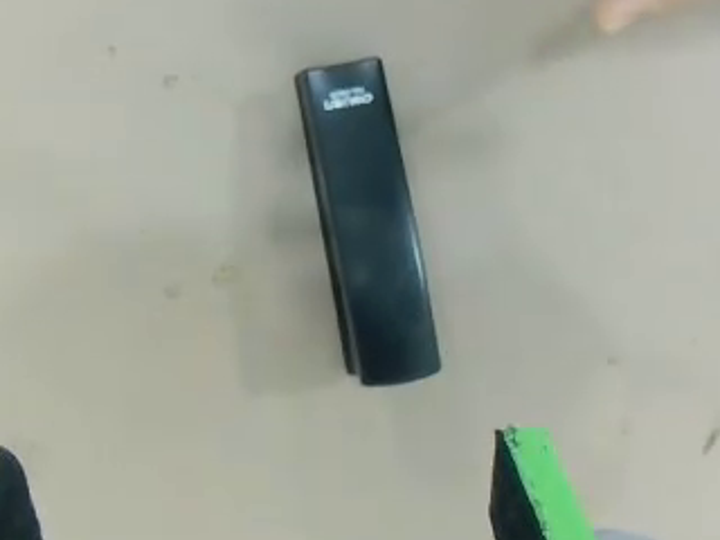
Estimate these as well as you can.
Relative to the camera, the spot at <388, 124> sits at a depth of 27.0 cm.
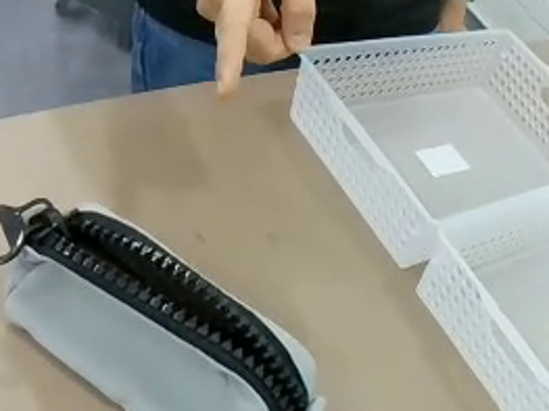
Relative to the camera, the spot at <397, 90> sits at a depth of 75.8 cm.
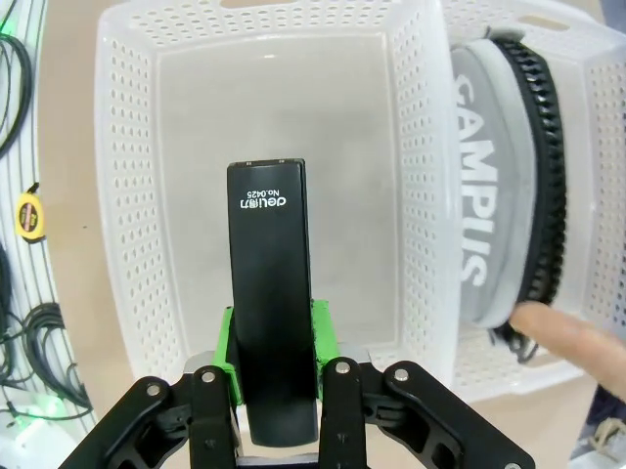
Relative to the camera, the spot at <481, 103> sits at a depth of 19.7 cm.
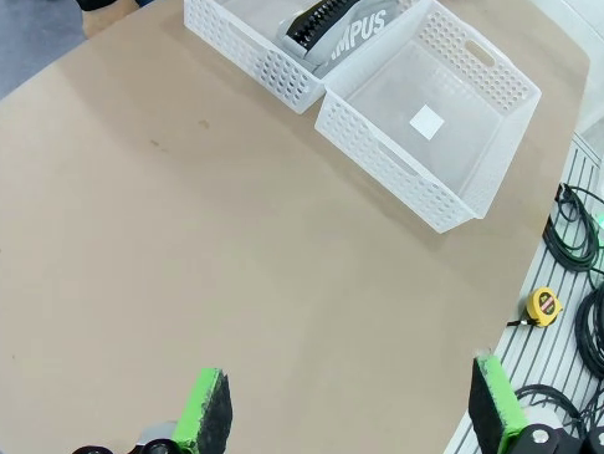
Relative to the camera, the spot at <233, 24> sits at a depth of 44.3 cm.
